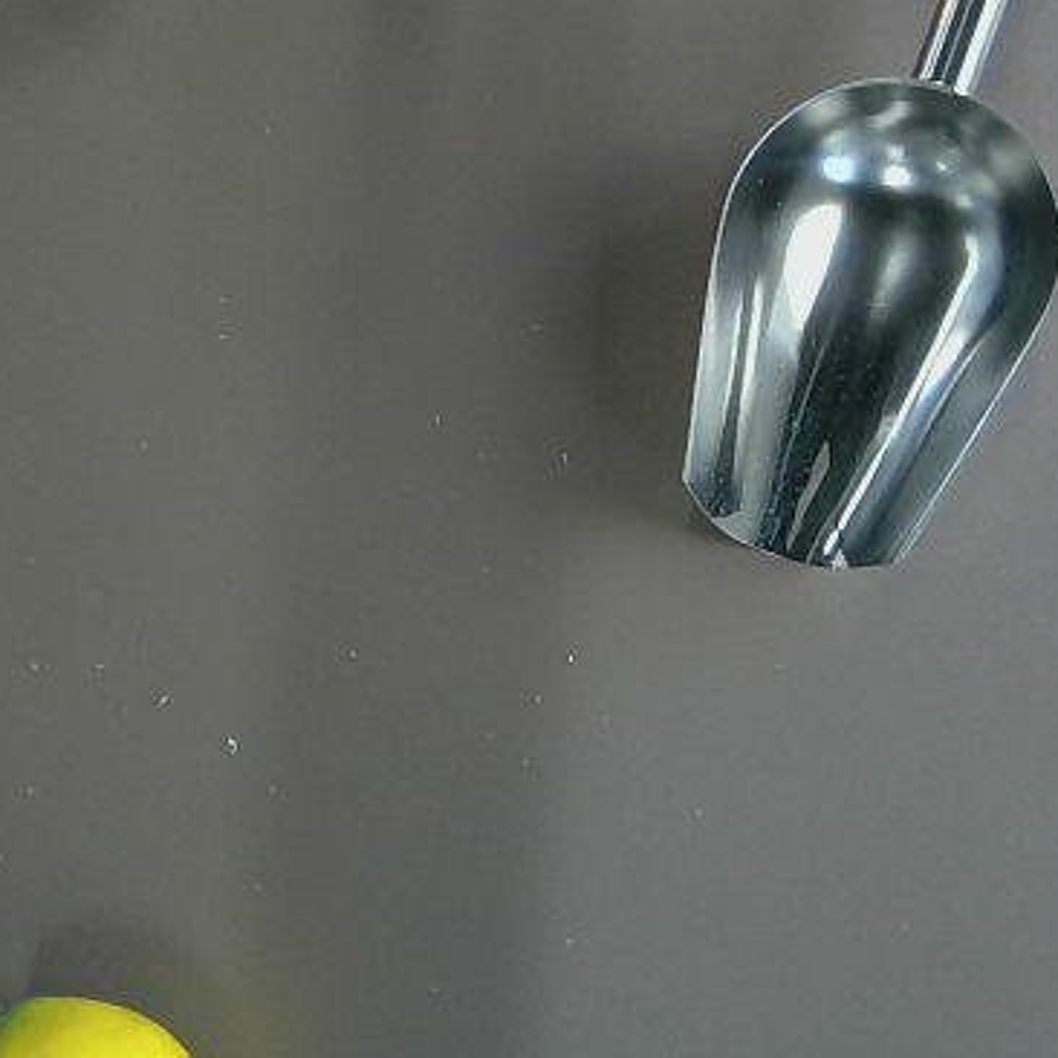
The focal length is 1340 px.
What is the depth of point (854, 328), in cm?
40.6
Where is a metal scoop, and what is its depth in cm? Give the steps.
Position in the image: (888, 235)
Endpoints: (775, 126), (1050, 195)
Span in pixels = √((1050 - 775)² + (195 - 126)²) = 284 px
True span ≈ 8.1 cm
Distance = focal length · true span / span in pixels = 1340 · 8.1 / 284 = 38.2 cm
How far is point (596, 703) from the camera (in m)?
0.426
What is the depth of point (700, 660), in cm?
42.4
